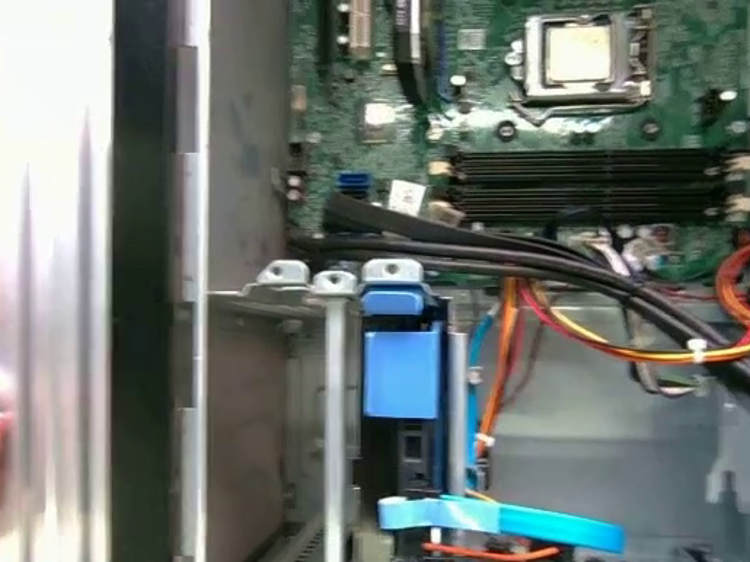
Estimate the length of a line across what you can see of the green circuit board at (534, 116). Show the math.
Physical size ~ 24.2 cm
Opposite edges: (293, 116), (747, 116)
Apparent size = 747 - 293 = 454 px
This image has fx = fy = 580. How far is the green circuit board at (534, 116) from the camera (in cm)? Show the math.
Depth = focal length * physical size / apparent size = 580 * 24.2 / 454 = 30.9 cm
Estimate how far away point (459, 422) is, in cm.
18.5
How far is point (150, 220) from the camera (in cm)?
16.5
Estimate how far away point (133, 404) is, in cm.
16.6
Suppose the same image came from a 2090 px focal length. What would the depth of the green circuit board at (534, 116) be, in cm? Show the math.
Depth = focal length * physical size / apparent size = 2090 * 24.2 / 454 = 111.4 cm
